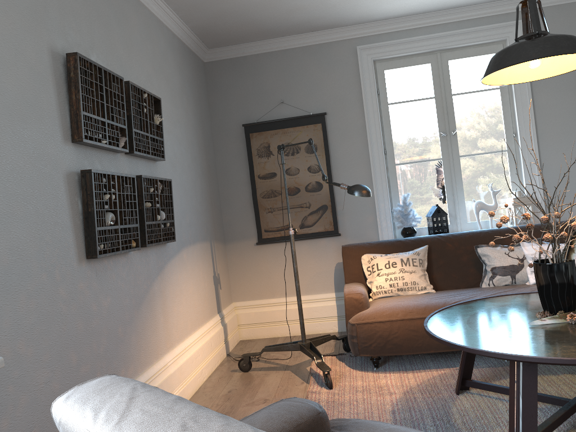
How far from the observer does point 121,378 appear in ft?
3.81

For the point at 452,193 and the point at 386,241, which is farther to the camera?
the point at 452,193

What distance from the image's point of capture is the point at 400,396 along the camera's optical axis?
2.84 m

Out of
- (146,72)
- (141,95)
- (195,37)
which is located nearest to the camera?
(141,95)

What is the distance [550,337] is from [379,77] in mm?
3053

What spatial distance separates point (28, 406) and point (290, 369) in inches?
83.0

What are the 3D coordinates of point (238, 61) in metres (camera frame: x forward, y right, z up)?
(4.70, -0.47, 1.43)

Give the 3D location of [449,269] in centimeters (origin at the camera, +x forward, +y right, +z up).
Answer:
(383, 124, -43)

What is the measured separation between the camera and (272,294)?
184 inches

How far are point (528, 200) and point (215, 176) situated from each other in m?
2.75

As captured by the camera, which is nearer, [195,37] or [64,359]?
[64,359]

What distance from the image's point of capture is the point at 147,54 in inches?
132

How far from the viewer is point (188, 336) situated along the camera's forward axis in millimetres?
3484

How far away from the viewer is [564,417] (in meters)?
2.23

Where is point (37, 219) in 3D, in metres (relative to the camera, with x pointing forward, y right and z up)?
(1.99, -1.00, -0.03)

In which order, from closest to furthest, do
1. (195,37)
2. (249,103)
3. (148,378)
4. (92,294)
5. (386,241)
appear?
(92,294)
(148,378)
(386,241)
(195,37)
(249,103)

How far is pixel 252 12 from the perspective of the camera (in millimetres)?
3936

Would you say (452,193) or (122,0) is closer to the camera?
(122,0)

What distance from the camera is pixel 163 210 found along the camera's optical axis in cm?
317

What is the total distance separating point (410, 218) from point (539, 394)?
81.8 inches

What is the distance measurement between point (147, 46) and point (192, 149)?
0.95 m

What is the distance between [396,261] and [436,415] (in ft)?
4.56

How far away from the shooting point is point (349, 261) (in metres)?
3.97
